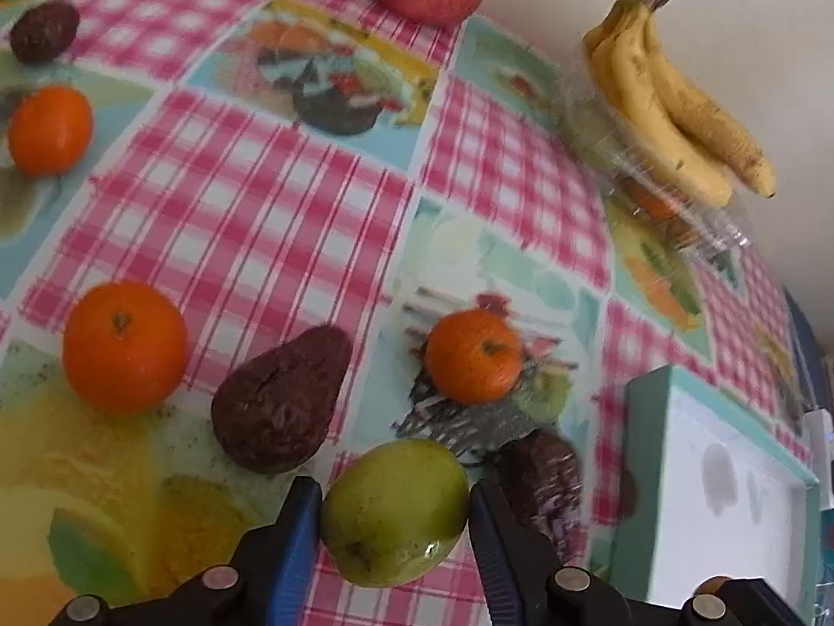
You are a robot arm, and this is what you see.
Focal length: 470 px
Query: If a sheet slid horizontally across the camera's lens and covered the orange near (53,121) before the green fruit near (396,508), which side did it come in from, right or left?
Result: left
Query: Is it wrong to say that the green fruit near (396,508) sits right of the orange near (53,121) from the camera's point of view?
Result: no
